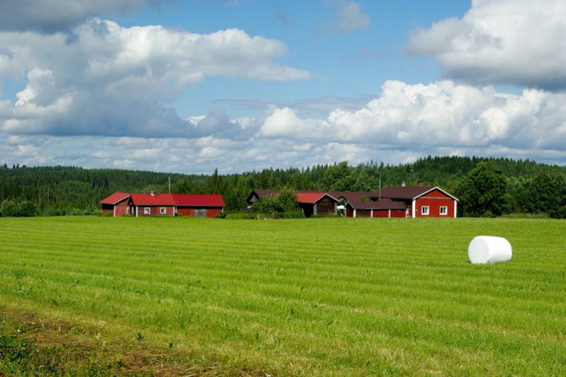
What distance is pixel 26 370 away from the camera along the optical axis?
8.99 metres

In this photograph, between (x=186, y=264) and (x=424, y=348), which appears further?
(x=186, y=264)

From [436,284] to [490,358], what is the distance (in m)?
8.41

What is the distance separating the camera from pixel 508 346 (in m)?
10.6

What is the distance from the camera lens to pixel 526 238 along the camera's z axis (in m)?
41.9

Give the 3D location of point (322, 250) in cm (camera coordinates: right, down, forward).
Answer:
(211, 331, 3012)

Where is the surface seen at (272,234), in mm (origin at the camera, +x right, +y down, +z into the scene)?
(-885, 3711, 45219)

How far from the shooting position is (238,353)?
9.74 meters

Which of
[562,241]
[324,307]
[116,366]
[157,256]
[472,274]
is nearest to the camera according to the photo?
[116,366]

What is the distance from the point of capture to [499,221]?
6662cm

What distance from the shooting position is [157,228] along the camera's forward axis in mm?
56000

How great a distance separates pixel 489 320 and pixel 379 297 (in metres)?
3.42

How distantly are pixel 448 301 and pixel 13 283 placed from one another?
1268 cm

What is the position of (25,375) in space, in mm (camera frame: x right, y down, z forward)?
(-4005, 2917, 8750)

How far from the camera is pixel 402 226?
6031cm

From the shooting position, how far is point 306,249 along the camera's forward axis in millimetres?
30344

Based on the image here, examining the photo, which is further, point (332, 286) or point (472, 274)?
point (472, 274)

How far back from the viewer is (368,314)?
1323 cm

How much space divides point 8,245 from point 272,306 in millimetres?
24368

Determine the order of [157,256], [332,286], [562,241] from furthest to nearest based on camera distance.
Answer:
[562,241] > [157,256] > [332,286]

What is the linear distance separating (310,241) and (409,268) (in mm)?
15062

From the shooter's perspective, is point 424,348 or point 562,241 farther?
point 562,241

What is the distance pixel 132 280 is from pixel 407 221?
55.9m
